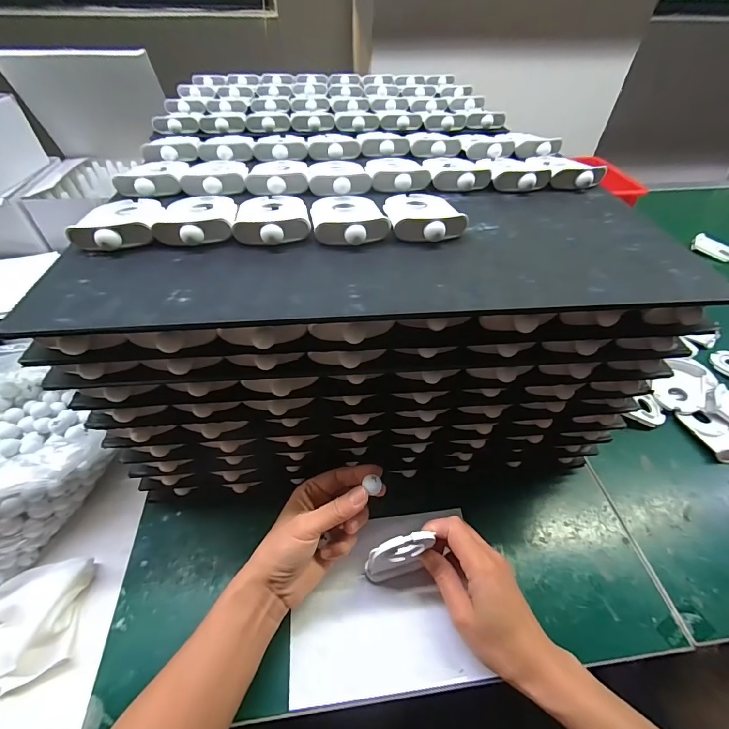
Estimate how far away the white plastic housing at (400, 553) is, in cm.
32.1
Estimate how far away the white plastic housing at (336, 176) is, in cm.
37.1
